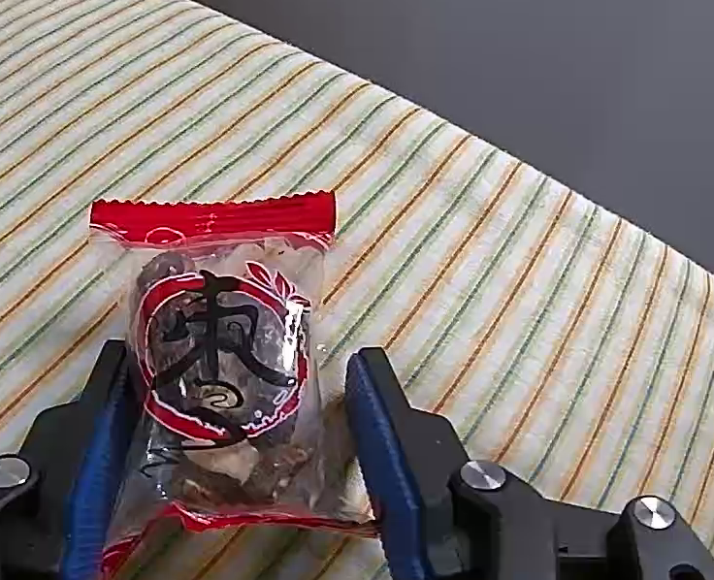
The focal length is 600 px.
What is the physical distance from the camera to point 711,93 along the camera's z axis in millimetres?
488

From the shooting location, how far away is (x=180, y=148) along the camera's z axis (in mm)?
156

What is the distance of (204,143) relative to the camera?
0.158 metres

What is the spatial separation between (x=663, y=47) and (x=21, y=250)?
56.3 cm

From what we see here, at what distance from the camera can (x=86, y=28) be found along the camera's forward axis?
0.178 meters

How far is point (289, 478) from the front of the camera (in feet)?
0.289

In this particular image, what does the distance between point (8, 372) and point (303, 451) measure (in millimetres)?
70

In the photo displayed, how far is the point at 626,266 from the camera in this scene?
16.3cm

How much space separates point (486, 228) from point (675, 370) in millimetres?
67

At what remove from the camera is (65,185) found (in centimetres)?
14.2

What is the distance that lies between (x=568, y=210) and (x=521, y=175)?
18mm

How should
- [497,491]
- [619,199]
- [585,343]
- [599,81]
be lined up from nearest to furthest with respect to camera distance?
1. [497,491]
2. [585,343]
3. [599,81]
4. [619,199]

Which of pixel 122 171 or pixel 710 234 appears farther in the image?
pixel 710 234

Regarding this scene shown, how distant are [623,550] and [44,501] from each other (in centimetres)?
7.9

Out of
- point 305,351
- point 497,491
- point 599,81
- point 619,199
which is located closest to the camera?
point 497,491

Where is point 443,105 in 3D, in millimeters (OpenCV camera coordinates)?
(106, -210, 669)

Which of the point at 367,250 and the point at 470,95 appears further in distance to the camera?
the point at 470,95

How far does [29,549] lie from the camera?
0.062 m

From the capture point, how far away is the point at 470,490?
0.079 meters

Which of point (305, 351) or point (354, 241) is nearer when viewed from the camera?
point (305, 351)

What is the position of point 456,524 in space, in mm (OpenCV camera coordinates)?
(15, 33, 78)

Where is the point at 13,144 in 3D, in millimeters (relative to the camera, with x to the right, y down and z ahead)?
(-97, -40, 145)

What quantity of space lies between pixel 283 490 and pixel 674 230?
66.2 cm
